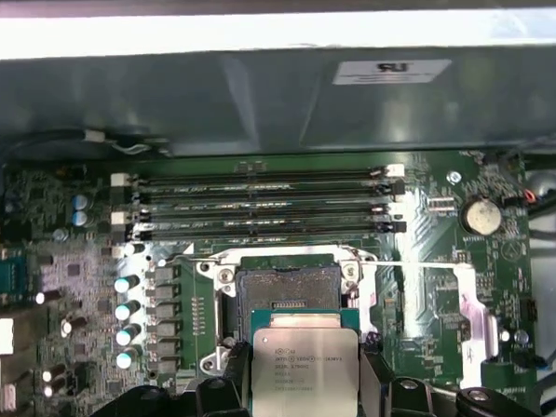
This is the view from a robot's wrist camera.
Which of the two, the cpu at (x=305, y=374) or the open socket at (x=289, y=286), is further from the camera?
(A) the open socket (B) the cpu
(A)
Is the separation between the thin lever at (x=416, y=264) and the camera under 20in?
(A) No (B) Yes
(B)
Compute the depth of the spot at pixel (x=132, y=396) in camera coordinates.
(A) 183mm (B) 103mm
(B)
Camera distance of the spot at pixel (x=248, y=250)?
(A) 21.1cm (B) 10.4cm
(A)
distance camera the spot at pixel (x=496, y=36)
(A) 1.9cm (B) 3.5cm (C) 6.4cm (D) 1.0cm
(C)
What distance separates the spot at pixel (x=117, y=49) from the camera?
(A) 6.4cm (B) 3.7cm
(A)
